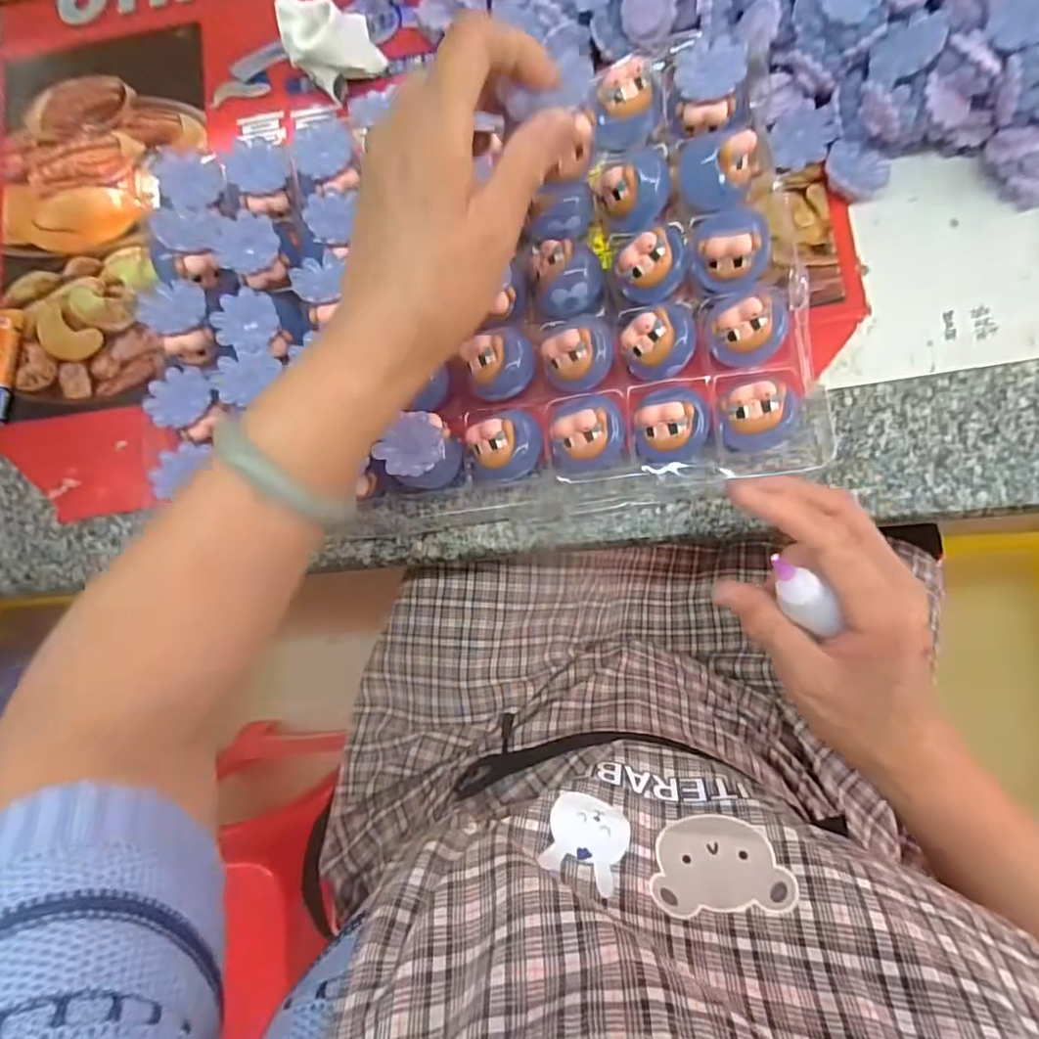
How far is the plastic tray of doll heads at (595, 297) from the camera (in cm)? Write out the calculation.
Edges: (137, 310), (809, 306)
Actual span ≈ 39.3 cm
Apparent span = √((809 - 137)² + (310 - 306)²) = 672 px
Focal length ≈ 580 px
Distance = focal length · actual span / apparent span = 580 · 39.3 / 672 = 33.9 cm
